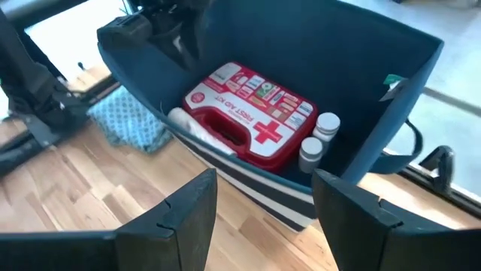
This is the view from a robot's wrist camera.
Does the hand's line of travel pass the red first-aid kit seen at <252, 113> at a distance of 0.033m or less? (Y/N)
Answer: N
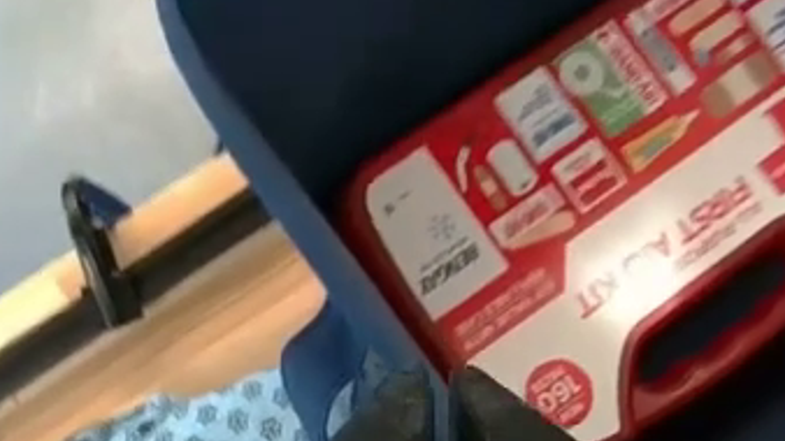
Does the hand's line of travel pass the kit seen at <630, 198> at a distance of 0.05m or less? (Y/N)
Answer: N
